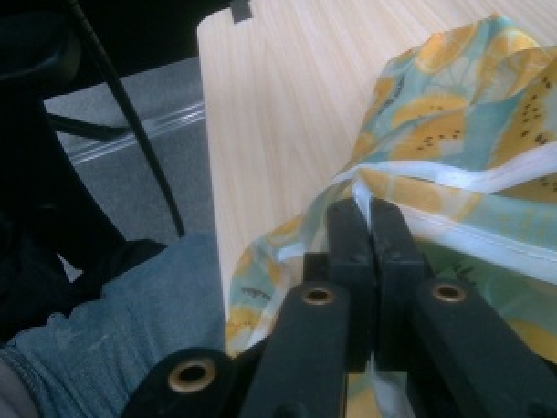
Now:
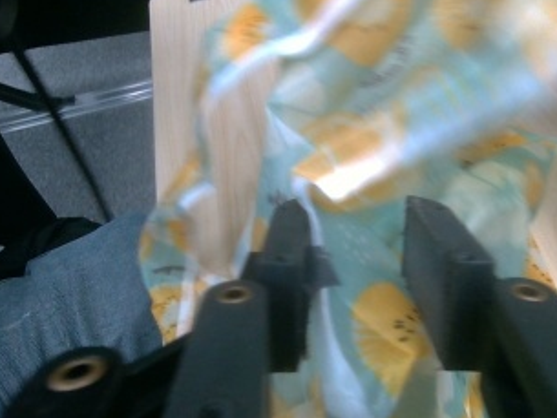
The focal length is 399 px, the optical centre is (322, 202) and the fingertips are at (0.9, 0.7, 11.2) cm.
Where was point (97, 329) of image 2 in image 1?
[168, 349]
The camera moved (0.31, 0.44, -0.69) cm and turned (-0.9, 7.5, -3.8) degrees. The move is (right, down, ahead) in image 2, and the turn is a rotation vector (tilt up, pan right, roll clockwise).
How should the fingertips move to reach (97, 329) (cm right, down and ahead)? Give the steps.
In image 1: (168, 349)
Lens distortion: small
Without the rotation = (168, 349) rotated by (0.9, -7.5, 3.8) degrees = (95, 338)
Parallax in y = 338 − 329 = 9 px, too small to triangulate
Depth ≈ 28.6 cm
Right of the camera ≈ -16.3 cm
Down from the camera ≈ 9.2 cm
Offset = (right, down, depth) − fingertips = (-16.3, 9.2, 28.6) − (0.9, 0.7, 11.2) = (-17.2, 8.5, 17.4) cm
Would the fingertips close on that exact spot? no
